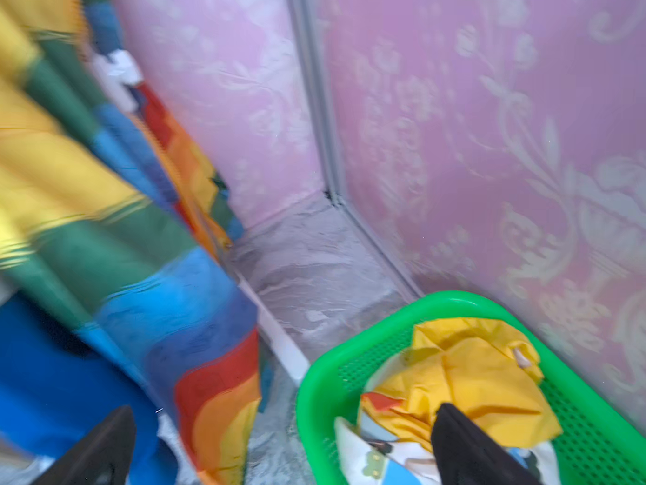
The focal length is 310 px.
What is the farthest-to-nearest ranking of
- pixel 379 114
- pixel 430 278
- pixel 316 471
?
1. pixel 430 278
2. pixel 379 114
3. pixel 316 471

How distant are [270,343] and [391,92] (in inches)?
14.61

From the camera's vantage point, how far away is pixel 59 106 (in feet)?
0.607

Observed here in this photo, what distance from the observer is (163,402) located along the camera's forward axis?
220 millimetres

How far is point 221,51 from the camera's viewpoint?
1.583ft

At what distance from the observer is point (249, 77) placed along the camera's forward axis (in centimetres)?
52.8

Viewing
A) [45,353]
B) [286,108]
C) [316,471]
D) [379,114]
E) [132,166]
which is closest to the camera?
[45,353]

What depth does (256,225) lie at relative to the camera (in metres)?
0.701

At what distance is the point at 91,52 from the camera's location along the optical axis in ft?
0.747

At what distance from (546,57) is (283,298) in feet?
1.481

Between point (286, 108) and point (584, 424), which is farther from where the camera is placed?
point (286, 108)

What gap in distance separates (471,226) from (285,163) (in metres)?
0.397

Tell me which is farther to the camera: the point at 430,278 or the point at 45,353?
the point at 430,278

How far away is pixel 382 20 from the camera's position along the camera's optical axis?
369mm

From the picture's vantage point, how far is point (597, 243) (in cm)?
26.9

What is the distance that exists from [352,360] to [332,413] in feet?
0.207

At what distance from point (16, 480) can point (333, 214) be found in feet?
2.310

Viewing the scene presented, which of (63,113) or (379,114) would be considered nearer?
(63,113)

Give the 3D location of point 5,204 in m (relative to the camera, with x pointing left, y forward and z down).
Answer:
(0.160, 0.136, -0.018)

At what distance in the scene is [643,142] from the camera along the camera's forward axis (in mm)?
215

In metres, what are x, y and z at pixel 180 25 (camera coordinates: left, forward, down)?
(0.211, 0.436, -0.298)

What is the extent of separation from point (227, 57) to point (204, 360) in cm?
44.2

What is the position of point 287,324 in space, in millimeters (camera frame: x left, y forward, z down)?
(64, 532, 131)
